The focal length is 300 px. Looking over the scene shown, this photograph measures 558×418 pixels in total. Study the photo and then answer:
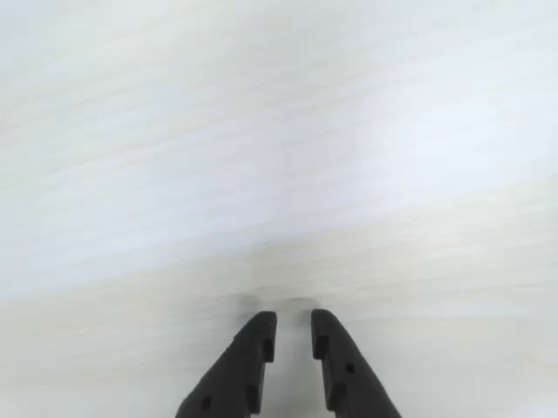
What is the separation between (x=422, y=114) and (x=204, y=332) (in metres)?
0.134

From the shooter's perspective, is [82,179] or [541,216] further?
[82,179]

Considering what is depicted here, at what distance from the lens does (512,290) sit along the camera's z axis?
11.8cm

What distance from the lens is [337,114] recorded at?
0.130 metres

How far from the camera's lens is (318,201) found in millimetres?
133

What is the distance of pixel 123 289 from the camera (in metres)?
0.148

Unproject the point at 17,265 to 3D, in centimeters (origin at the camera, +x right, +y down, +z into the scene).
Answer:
(-12.4, 1.9, 15.8)

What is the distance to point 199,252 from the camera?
142mm

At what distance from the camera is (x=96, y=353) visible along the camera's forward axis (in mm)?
152

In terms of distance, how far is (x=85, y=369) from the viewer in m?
0.153

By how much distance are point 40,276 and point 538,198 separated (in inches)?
8.95

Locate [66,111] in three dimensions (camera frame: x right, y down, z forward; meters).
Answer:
(-0.093, -0.058, 0.150)

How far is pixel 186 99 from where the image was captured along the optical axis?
14.0 centimetres

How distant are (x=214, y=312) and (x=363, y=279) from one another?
2.71 inches

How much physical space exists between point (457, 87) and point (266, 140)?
79 mm

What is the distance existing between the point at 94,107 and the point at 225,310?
0.381ft

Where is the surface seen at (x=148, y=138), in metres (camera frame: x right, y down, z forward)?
(-0.050, -0.043, 0.143)

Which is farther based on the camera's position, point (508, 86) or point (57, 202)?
point (57, 202)

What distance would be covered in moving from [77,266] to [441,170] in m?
0.173

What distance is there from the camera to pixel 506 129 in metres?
0.119
